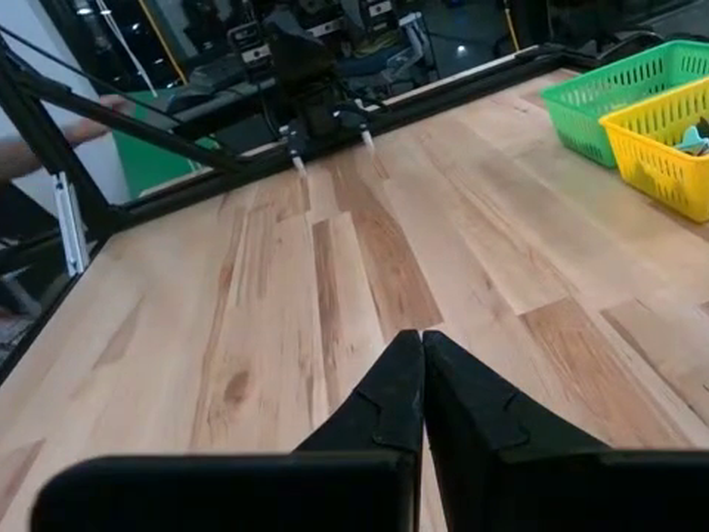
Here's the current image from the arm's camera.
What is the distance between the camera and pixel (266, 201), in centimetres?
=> Approx. 63.5cm.
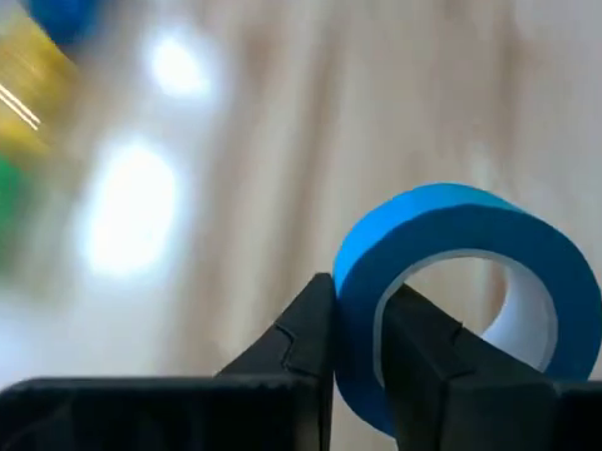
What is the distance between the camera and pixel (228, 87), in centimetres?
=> Approx. 26.7cm.
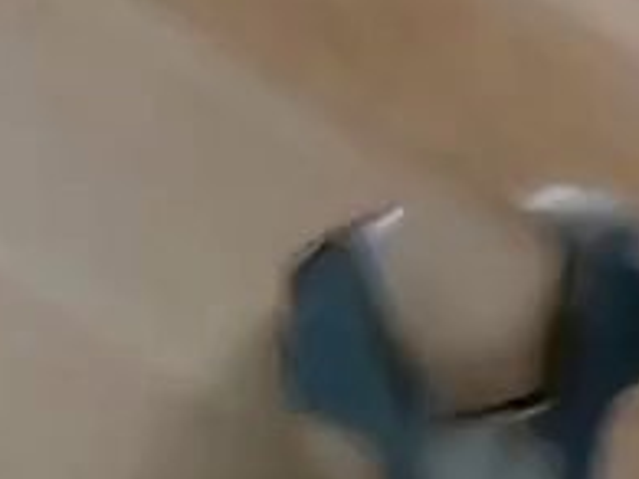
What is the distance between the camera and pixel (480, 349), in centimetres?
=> Approx. 15.0cm.
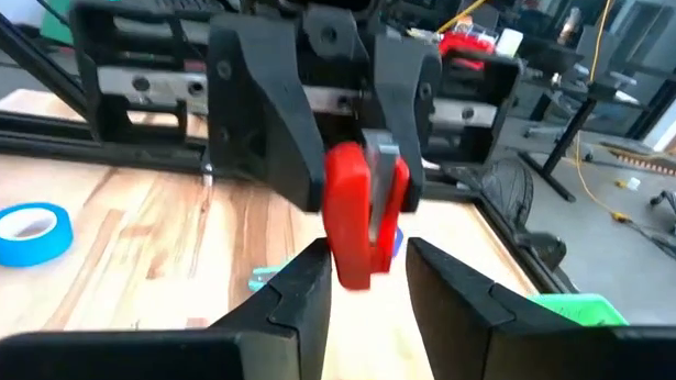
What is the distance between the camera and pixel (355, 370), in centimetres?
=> Approx. 30.4cm.
